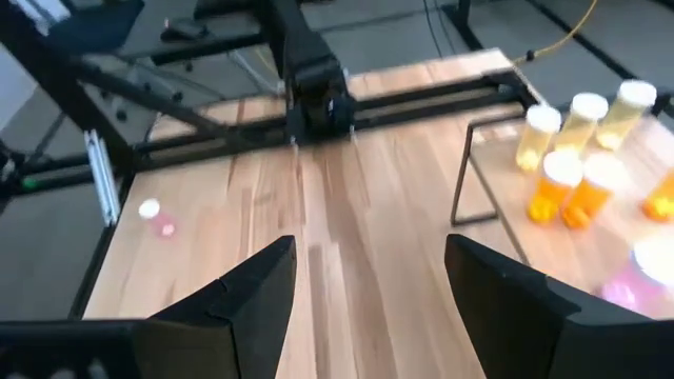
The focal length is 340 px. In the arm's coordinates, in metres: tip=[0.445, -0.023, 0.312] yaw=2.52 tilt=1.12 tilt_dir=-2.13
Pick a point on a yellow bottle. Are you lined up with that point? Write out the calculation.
Yellow bottle: pixel (543, 117)
Going straight down, the gripper lands: below the picture
Gap right in the picture ≈ 0.148 m
Gap up in the picture ≈ 0.186 m
Picture right, in the arm's axes = (cos(yaw), sin(yaw)) = (cos(2.52), sin(2.52)) = (-0.813, 0.582)
Picture up, in the arm's axes = (-sin(yaw), cos(yaw)) = (-0.582, -0.813)
Move = gap right · picture right + gap up · picture up = 0.148 · (-0.813, 0.582) + 0.186 · (-0.582, -0.813) = (-0.229, -0.065) m
Goal = tip + move = (0.445, -0.023) + (-0.229, -0.065) = (0.216, -0.088) m
Distance to move = √((-0.229)² + (-0.065)²) = 0.238 m
Lined up (within 0.02 m)? 0.238 ≥ 0.02, so no
